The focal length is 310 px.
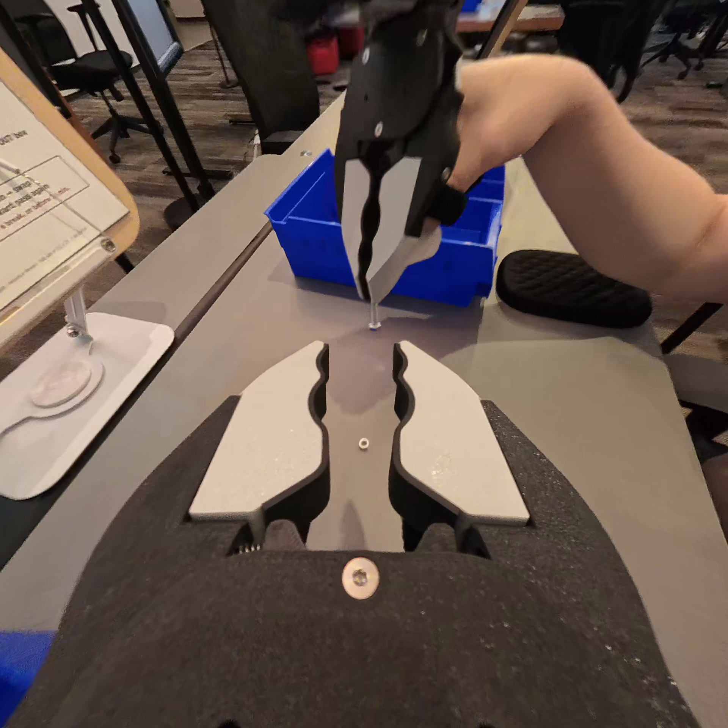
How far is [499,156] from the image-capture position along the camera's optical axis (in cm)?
19.9

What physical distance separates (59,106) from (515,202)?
97.6 centimetres

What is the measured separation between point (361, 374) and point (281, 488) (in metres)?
0.29

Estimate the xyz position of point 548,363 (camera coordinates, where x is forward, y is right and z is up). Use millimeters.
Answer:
(361, 217, 0)

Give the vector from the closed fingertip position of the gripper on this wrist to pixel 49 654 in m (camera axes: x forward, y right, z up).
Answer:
(-0.100, -0.045, -0.050)

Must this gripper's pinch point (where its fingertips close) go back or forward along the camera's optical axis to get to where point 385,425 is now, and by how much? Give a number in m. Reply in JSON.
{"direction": "forward", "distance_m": 0.179}

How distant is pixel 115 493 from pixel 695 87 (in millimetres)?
5032

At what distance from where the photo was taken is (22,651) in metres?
0.17

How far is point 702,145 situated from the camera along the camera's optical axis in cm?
218.9

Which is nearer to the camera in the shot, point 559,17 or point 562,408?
point 562,408

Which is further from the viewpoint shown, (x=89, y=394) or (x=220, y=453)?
(x=89, y=394)

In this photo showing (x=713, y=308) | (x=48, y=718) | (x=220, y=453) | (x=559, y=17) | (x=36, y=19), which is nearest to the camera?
(x=48, y=718)

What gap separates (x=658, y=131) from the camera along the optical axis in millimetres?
2369

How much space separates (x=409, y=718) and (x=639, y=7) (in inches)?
93.59

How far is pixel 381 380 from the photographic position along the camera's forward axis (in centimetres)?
35.6

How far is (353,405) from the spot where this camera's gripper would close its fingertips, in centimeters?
20.1

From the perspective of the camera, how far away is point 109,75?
87.58 inches

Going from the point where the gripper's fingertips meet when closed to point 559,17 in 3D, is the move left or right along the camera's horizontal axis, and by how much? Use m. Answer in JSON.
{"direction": "right", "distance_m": 0.792}

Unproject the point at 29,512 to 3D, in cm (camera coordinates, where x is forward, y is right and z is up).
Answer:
(28.5, -31.3, -13.9)

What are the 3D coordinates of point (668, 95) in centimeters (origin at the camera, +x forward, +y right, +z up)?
(277.2, 276.1, 243.8)

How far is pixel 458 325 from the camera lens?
400mm

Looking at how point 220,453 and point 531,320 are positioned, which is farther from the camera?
point 531,320

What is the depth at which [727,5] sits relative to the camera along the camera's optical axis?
276.9 cm

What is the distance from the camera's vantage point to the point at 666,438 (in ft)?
0.99

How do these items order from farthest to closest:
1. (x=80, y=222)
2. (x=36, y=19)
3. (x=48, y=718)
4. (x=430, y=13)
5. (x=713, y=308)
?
(x=36, y=19), (x=713, y=308), (x=80, y=222), (x=430, y=13), (x=48, y=718)

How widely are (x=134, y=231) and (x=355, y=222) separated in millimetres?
270

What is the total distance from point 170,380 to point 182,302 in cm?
14.1
